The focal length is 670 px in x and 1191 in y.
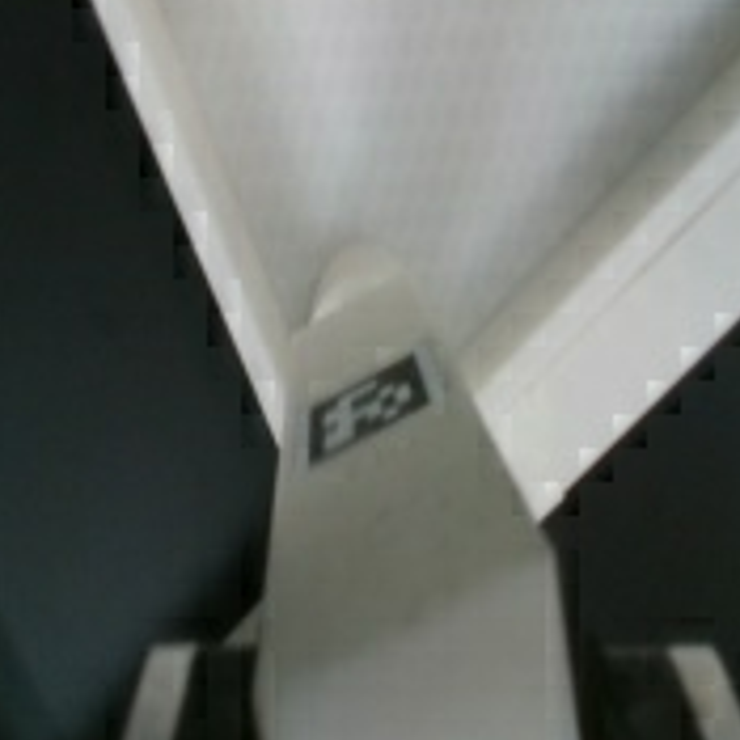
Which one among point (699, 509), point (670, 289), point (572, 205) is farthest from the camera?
point (699, 509)

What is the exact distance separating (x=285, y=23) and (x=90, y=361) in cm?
8.5

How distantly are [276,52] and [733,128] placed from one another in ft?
0.41

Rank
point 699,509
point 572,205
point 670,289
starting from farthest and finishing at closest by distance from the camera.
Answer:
point 699,509 → point 572,205 → point 670,289

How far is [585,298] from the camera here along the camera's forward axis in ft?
0.58

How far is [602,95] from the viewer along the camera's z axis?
0.633 ft

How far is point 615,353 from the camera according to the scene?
7.12 inches

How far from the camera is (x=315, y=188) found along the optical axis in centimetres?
19.7

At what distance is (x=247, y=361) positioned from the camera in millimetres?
178

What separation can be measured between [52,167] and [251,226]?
0.193 feet

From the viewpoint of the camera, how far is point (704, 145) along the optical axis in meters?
0.18

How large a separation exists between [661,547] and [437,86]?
0.376 feet

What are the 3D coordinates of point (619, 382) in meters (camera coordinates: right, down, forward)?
(0.068, 0.002, 0.182)

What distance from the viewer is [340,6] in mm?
188

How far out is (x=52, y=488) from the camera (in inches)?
8.51

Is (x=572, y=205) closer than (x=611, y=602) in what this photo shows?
Yes

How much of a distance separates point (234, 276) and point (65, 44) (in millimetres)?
67

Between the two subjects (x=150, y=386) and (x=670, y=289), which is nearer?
(x=670, y=289)

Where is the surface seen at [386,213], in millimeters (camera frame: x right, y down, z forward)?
(5, -26, 199)

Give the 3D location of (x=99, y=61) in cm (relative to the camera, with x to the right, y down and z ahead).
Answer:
(-7.8, -5.0, 19.3)

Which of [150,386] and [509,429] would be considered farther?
[150,386]

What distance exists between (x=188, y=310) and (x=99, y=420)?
35 mm

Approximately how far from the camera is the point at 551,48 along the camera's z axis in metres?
0.19
